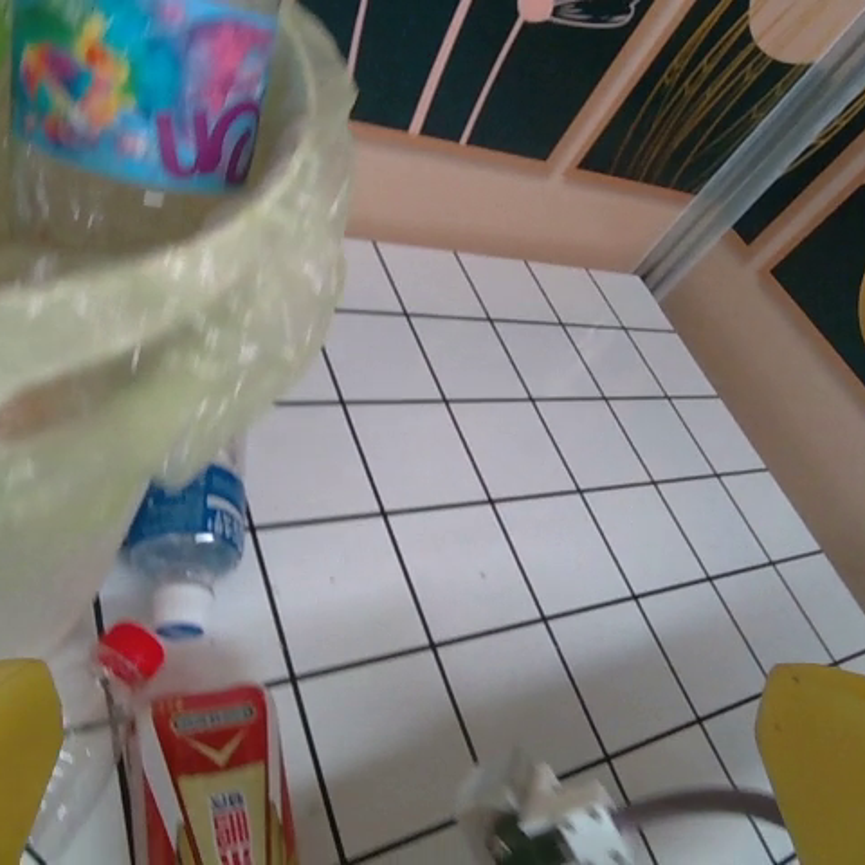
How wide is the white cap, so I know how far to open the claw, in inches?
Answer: 1.1 inches
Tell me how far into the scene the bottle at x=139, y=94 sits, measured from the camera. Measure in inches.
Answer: 7.3 inches
